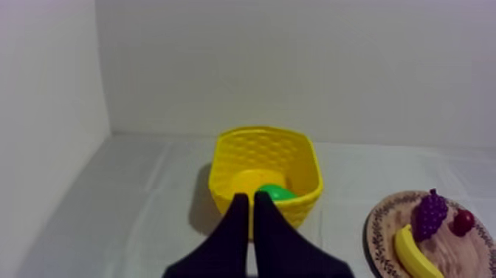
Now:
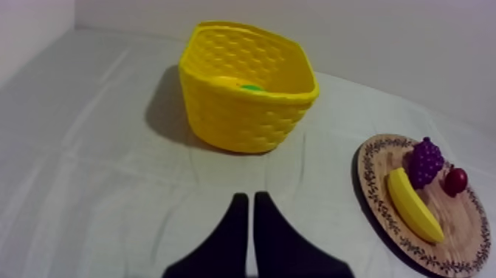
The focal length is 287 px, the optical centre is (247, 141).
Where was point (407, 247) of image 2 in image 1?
out of view
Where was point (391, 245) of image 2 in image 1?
out of view
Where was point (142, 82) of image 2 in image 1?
[181, 186]
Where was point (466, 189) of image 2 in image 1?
[475, 227]
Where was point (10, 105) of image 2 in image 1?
[73, 215]
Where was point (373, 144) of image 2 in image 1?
[382, 208]
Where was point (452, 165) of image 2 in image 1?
[459, 208]
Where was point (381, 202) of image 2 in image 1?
[387, 261]
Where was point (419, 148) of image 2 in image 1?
[425, 202]
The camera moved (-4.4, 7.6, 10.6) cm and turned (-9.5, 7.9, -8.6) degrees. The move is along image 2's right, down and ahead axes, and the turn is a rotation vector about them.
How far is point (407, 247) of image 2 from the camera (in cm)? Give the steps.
Same point in image 1: out of view, so can't triangulate
Estimated depth: about 33.4 cm
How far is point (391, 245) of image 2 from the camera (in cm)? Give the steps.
Same point in image 1: out of view, so can't triangulate
Estimated depth: about 34.6 cm
